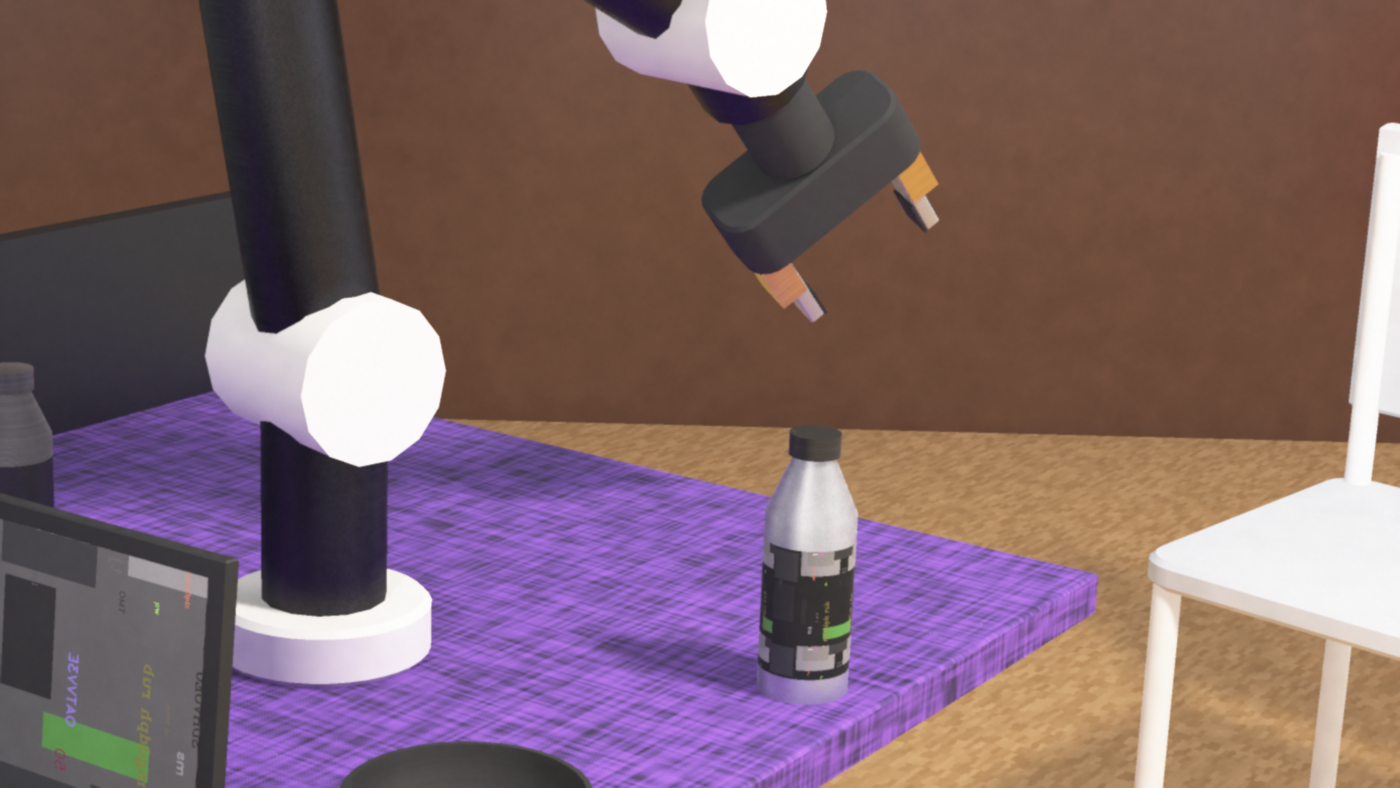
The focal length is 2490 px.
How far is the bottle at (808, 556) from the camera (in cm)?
144.2
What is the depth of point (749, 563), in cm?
167.0
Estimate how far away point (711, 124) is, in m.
4.34
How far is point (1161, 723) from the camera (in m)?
2.47
